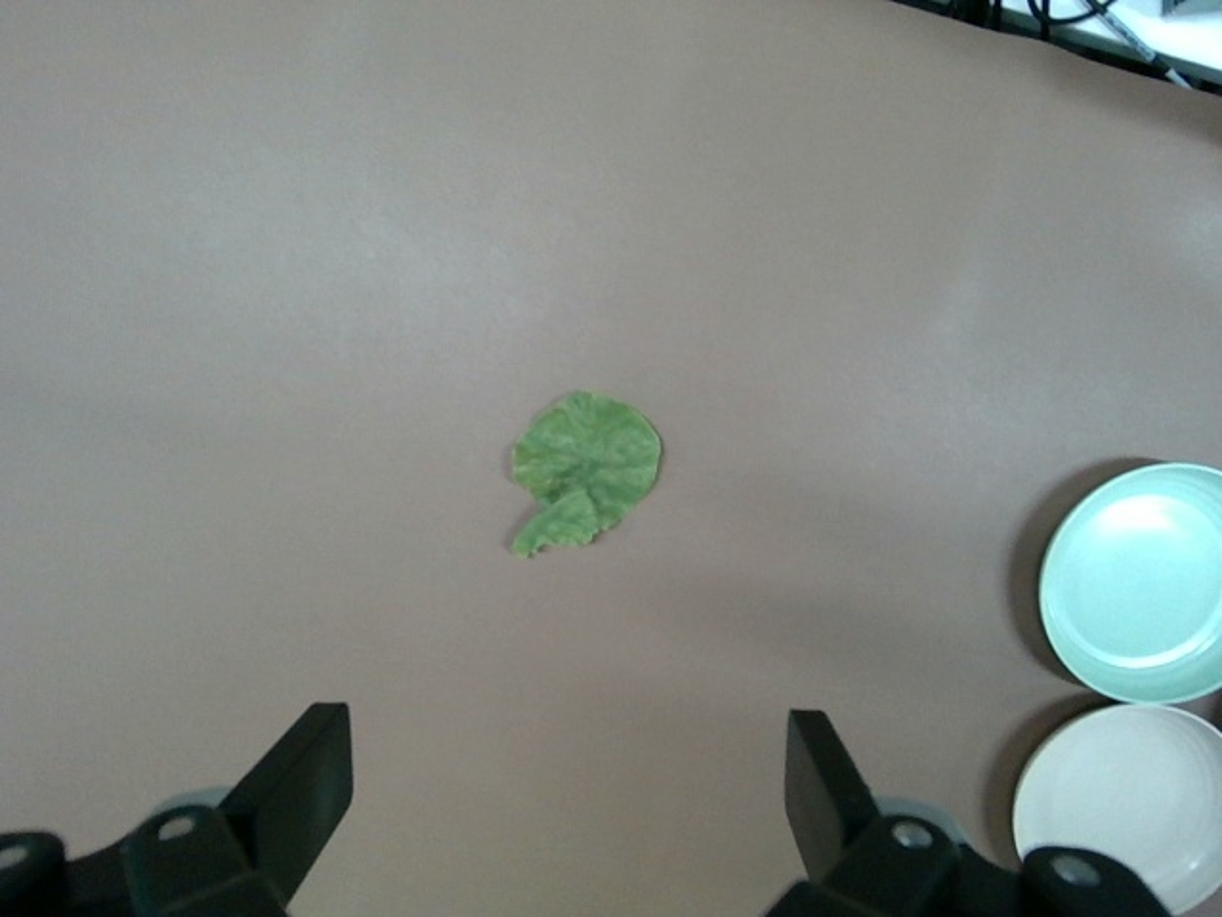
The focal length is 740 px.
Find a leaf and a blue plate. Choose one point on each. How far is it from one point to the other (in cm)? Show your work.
Leaf: pixel (592, 447), depth ≈ 59.6 cm
Blue plate: pixel (1131, 577), depth ≈ 60.5 cm
Gap across the image ≈ 45.6 cm
Depth gap = 60.5 - 59.6 = 0.9 cm
Total distance = sqrt(gap across the image^2 + depth gap^2) = sqrt(45.6^2 + 0.9^2) = 45.6 cm
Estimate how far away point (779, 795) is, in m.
0.64
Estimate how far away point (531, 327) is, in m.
0.59
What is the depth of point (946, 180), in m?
0.57
